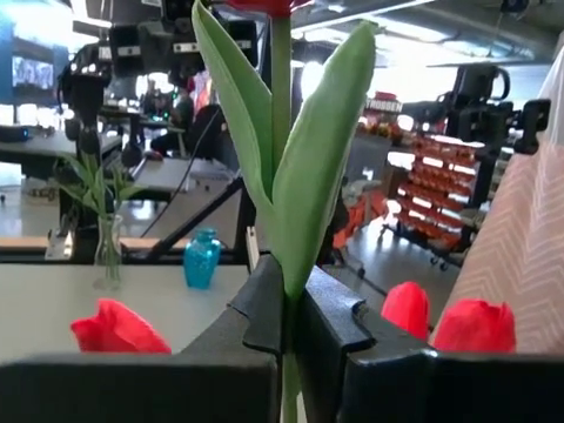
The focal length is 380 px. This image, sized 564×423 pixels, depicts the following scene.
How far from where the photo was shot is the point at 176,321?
660mm

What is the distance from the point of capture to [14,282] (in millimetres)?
664

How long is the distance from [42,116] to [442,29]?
5143 mm

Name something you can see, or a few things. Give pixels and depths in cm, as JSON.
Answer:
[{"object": "leaves", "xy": [323, 176], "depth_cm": 8.8}]

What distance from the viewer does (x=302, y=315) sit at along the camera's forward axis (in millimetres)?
88

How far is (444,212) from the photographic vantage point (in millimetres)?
3928

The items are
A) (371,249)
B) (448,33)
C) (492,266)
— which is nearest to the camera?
(492,266)

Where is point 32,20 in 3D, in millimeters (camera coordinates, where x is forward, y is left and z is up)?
(1274, 885, 678)

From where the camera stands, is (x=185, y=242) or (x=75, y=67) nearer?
(x=75, y=67)

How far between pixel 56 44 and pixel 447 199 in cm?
358.0

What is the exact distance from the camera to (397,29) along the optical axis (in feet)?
16.856

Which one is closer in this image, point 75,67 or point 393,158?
point 75,67

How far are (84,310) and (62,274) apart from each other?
145mm

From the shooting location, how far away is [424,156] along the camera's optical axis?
4219 mm

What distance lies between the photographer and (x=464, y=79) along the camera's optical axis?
816 millimetres

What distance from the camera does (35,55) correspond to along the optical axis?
131.9 centimetres

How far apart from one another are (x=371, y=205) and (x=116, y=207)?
8.687ft

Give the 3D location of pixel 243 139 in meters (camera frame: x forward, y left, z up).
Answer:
(0.101, 0.010, 0.019)
